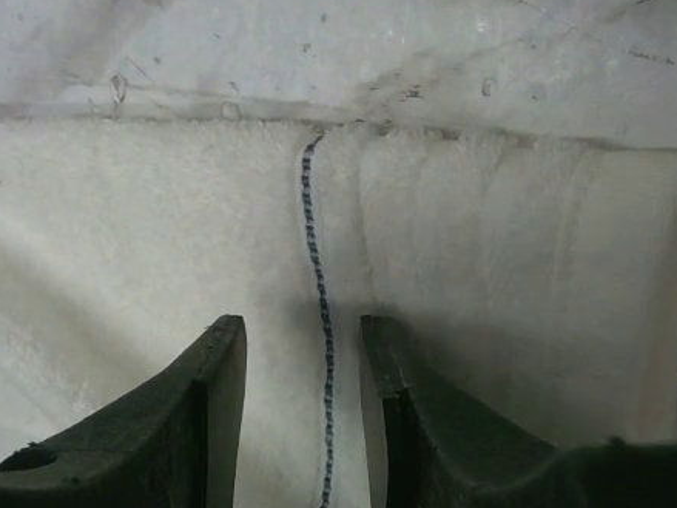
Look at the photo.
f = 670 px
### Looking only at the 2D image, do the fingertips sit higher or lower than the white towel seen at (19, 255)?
lower

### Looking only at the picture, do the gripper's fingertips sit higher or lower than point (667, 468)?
higher

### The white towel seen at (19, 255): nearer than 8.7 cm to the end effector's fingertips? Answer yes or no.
no

